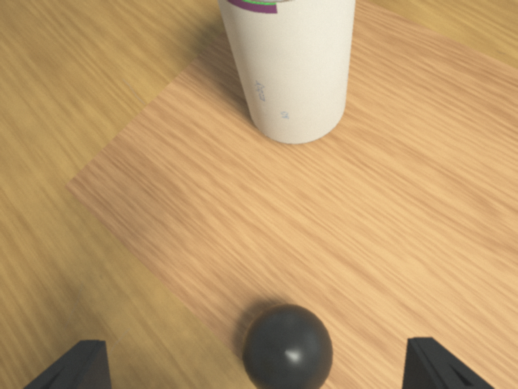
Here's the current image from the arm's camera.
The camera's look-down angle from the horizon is 66°.
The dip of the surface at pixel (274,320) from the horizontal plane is 38°.
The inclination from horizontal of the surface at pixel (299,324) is 37°.
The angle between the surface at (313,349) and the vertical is 53°.
